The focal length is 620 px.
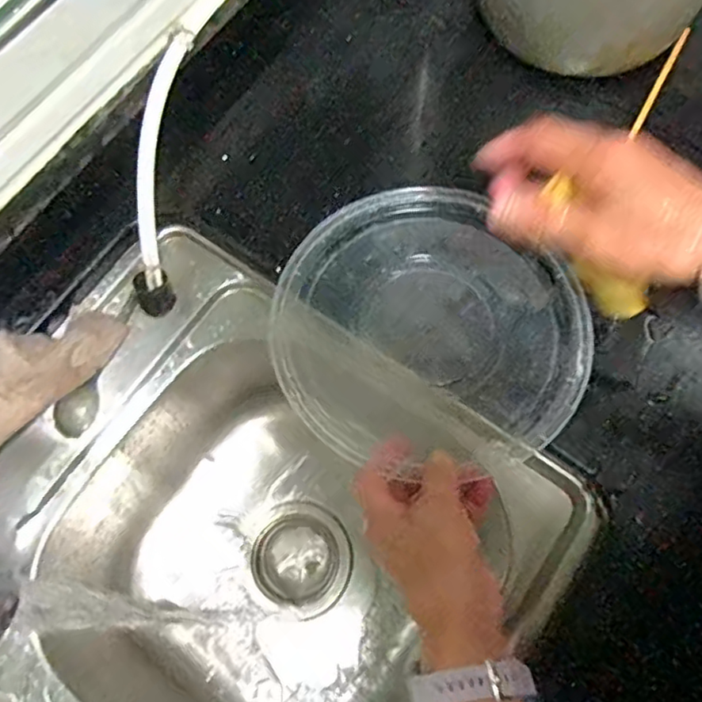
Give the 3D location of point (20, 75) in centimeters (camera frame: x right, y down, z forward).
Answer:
(-24.5, -20.5, 45.8)

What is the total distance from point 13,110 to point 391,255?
0.304 metres

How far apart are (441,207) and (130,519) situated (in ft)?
1.287

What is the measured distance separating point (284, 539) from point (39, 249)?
0.383m

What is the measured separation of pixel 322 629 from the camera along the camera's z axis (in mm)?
589

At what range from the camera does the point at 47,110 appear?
473mm

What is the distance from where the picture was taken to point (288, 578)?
64.8 centimetres

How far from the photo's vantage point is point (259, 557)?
610 millimetres

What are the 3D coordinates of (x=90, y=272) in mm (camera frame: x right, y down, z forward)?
(-213, -64, 504)

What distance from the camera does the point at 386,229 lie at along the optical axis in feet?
1.621

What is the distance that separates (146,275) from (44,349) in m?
0.095

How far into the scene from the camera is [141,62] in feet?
1.637

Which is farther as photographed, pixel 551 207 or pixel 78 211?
pixel 78 211

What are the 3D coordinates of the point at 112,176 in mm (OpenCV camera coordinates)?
(-195, -143, 504)

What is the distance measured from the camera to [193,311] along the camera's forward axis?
20.11 inches

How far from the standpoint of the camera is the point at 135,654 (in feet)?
1.700

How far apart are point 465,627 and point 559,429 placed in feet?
0.547

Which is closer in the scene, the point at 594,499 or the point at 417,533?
the point at 417,533

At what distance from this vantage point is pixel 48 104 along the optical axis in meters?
0.472

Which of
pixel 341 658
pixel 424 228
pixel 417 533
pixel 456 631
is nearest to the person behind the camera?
pixel 456 631

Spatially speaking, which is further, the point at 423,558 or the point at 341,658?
the point at 341,658

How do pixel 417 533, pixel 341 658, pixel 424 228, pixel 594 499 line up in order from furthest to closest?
pixel 341 658
pixel 424 228
pixel 594 499
pixel 417 533

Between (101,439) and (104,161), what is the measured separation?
0.224 m
